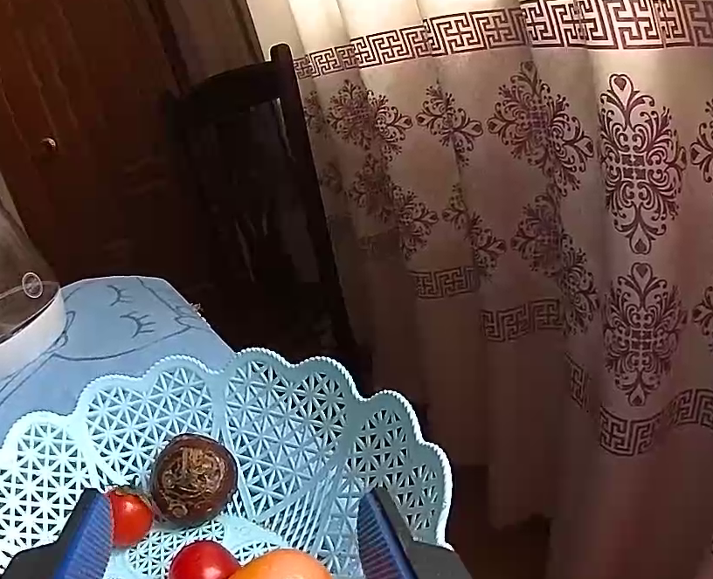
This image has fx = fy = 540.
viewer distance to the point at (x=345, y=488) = 20.8 cm.
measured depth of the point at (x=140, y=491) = 22.8 cm.
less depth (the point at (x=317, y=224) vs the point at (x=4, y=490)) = The point at (x=4, y=490).
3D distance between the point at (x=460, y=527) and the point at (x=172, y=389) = 85.0 cm.
